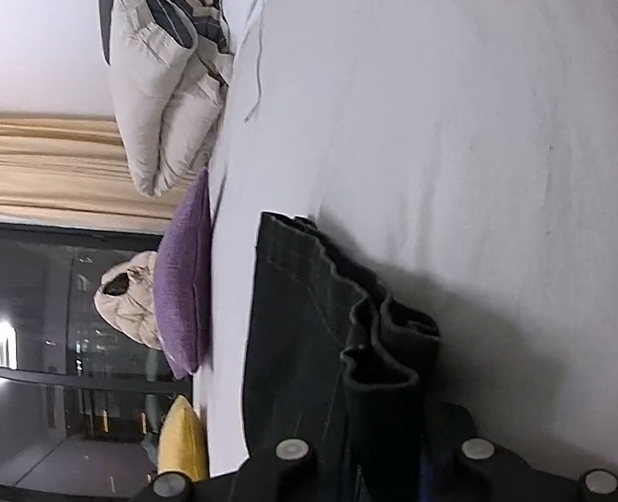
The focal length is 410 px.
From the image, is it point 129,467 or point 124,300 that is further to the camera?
point 129,467

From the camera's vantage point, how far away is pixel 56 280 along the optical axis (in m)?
2.661

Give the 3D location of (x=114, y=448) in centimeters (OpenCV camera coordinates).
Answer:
(-173.1, 162.5, 293.0)

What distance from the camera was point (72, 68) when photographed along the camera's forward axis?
2.037m

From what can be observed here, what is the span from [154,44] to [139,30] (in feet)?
0.282

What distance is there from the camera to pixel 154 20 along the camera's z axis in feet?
3.432

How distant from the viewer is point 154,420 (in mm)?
2951

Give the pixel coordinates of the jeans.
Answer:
[303,336]

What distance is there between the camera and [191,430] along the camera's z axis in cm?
85.2

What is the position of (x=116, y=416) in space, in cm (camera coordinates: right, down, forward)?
(-160.3, 128.7, 286.1)

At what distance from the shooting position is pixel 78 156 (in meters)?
2.380

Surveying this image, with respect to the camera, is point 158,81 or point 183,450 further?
point 158,81

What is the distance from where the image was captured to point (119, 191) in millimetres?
2428

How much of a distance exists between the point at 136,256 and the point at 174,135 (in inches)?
39.40

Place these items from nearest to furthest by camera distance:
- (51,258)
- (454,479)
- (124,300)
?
(454,479) < (124,300) < (51,258)

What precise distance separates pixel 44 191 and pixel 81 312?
0.930 m

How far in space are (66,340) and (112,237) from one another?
87.4 cm

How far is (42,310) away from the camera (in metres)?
2.593
